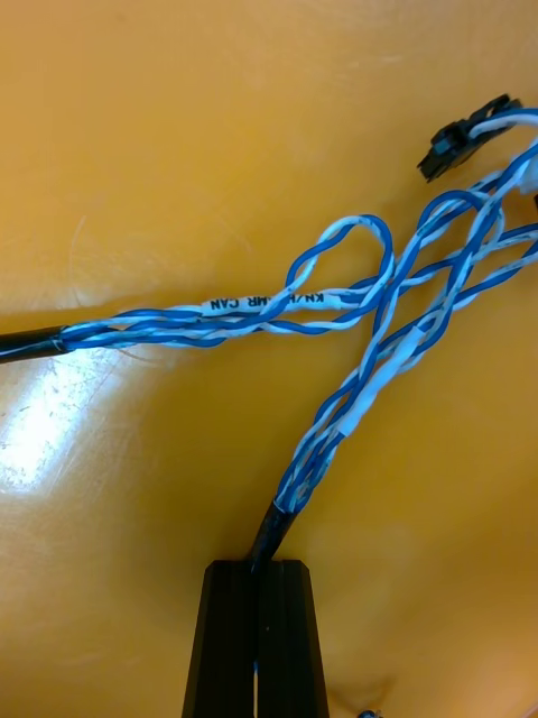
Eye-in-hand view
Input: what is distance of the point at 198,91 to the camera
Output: 6.8 centimetres
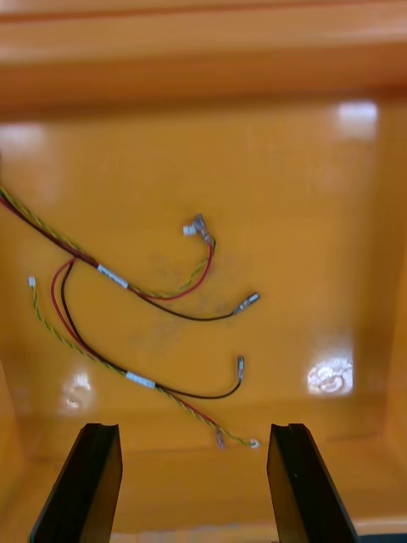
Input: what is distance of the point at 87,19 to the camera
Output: 13.2 centimetres
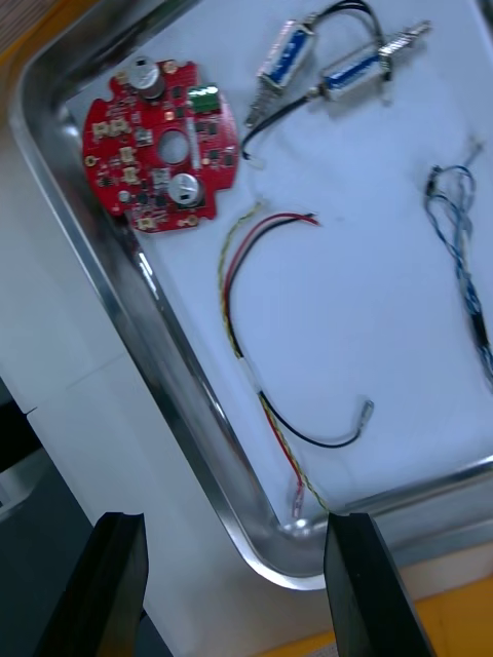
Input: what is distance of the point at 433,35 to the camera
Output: 19.6 centimetres
